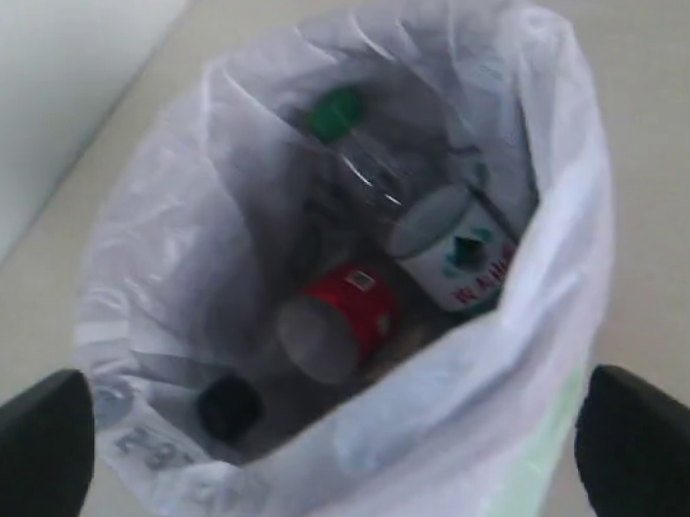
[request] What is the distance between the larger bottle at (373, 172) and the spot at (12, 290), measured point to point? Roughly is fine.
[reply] 588 mm
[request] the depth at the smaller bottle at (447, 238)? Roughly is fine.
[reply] 364 mm
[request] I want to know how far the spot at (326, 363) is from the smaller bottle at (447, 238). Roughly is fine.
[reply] 101 mm
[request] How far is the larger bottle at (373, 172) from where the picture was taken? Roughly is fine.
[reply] 384 mm
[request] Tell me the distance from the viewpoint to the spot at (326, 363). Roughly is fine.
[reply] 367 mm
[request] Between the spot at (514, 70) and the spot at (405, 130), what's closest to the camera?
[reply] the spot at (514, 70)
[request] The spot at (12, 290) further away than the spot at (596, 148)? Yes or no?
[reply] yes
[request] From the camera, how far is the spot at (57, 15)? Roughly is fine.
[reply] 719 mm
